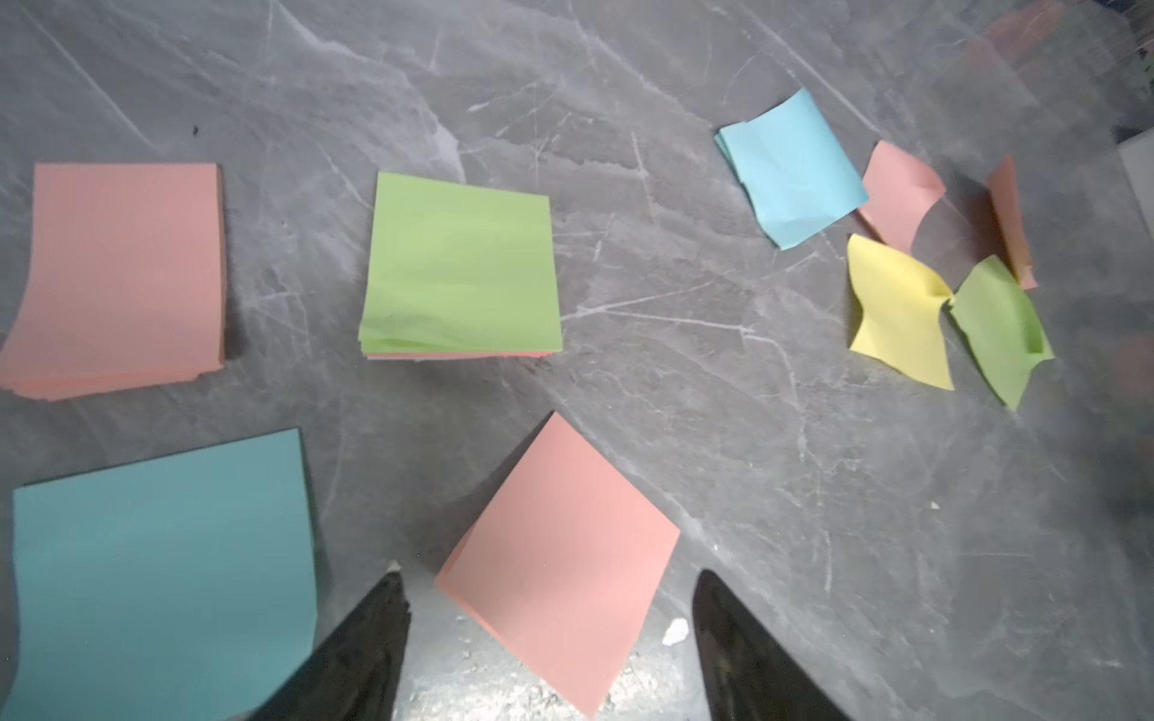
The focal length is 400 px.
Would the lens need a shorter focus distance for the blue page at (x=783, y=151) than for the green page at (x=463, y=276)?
No

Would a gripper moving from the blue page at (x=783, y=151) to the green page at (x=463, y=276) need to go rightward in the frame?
No

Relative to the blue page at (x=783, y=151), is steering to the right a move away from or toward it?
Toward

